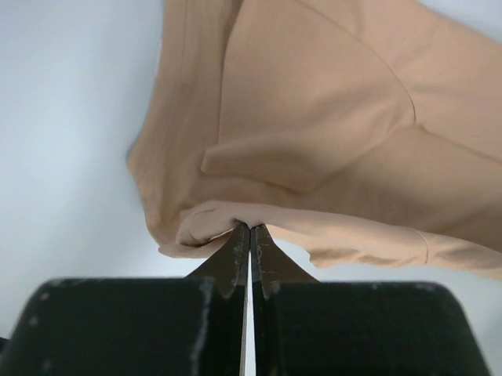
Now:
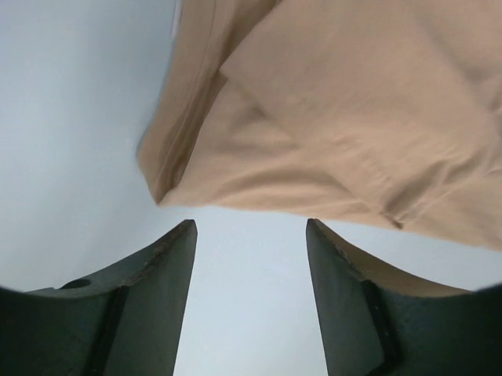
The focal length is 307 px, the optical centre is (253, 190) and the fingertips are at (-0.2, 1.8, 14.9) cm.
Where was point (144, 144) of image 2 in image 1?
[134, 152]
